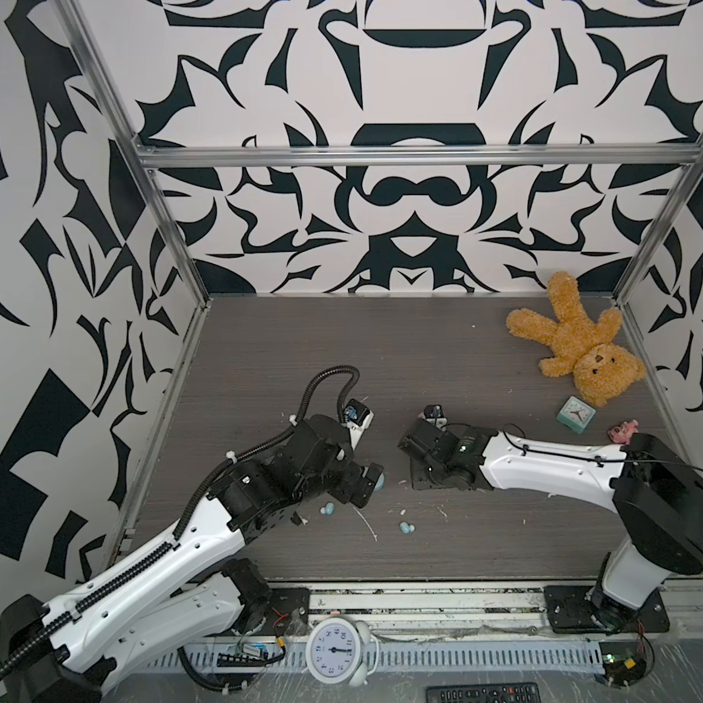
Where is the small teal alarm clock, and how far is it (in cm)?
(574, 412), 99.1 cm
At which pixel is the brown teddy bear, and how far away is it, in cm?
(604, 369), 98.1 cm
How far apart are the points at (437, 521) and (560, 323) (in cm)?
56.7
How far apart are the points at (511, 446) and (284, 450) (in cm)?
29.5
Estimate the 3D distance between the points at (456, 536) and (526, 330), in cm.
51.9
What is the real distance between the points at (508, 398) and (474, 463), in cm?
46.5
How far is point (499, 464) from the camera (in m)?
0.580
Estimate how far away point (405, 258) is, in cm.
119.2
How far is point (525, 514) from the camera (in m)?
0.866
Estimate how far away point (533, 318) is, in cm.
109.5
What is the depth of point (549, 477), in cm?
54.1
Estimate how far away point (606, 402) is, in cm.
101.5
